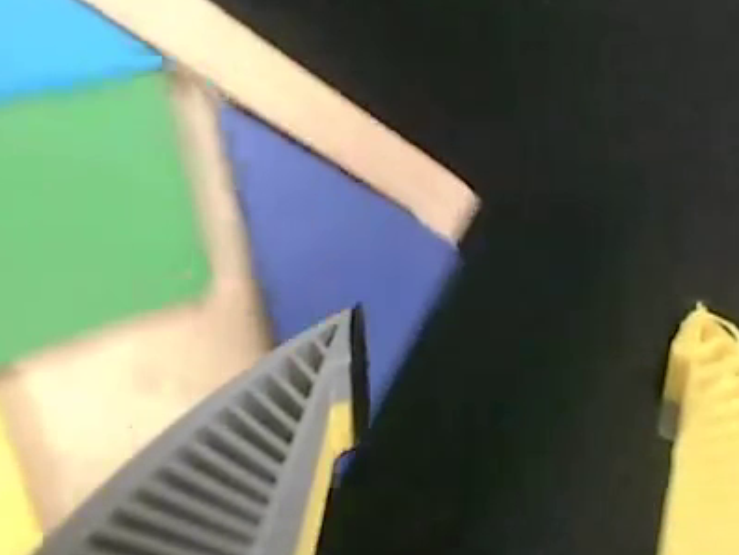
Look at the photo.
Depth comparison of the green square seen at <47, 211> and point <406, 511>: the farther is point <406, 511>.
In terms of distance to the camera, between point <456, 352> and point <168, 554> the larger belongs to point <456, 352>.
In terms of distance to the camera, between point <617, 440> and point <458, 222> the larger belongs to point <617, 440>.
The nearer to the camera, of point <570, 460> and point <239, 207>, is point <239, 207>.
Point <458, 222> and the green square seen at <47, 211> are 0.075 metres apart.
